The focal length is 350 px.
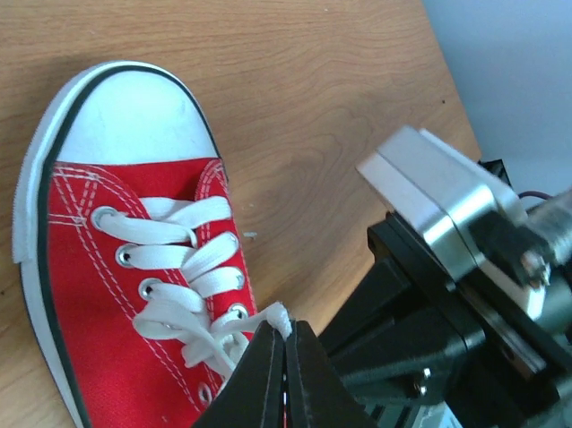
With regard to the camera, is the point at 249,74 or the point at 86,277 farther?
the point at 249,74

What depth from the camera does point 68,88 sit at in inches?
5.35

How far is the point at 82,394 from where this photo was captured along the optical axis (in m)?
0.12

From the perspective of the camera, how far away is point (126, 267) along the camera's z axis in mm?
134

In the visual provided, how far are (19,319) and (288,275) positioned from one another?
0.15 m

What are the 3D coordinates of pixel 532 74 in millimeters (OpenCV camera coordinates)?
(373, -211, 531)

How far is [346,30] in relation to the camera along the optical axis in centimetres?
35.4

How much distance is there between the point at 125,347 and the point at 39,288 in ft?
0.12

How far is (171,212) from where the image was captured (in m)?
0.15

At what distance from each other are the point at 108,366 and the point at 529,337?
0.15 m

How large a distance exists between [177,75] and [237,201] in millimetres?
84

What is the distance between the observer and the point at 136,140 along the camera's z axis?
0.14m

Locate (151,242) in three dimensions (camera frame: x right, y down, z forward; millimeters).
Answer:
(-52, 11, 134)

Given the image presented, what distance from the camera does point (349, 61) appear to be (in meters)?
0.34

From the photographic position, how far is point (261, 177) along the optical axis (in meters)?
0.24

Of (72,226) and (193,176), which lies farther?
(193,176)

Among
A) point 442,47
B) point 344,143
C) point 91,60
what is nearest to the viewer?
point 91,60

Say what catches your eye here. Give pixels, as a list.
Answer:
- white laces (178, 259)
